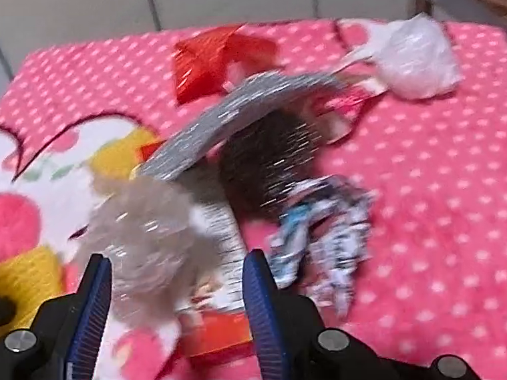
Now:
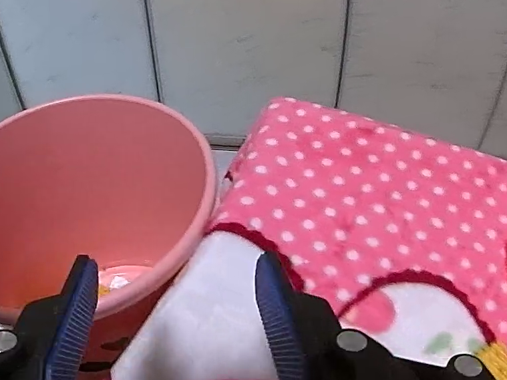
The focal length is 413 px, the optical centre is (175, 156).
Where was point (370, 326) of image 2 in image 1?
[59, 150]
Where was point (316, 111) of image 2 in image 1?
[51, 50]
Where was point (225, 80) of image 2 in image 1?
hidden
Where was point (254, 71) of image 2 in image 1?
hidden
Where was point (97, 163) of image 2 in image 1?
out of view
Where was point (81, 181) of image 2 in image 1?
out of view
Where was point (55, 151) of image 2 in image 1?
out of view
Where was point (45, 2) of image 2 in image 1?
out of view
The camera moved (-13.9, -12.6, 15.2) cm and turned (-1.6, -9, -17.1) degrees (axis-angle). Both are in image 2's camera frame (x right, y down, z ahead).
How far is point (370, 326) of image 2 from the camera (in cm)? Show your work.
Match in image 1: (59, 150)
Lens distortion: too large to triangulate
Estimated depth ≈ 18.7 cm
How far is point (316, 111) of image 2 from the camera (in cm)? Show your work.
Match in image 1: (51, 50)
Lens distortion: too large to triangulate
Estimated depth ≈ 30.8 cm
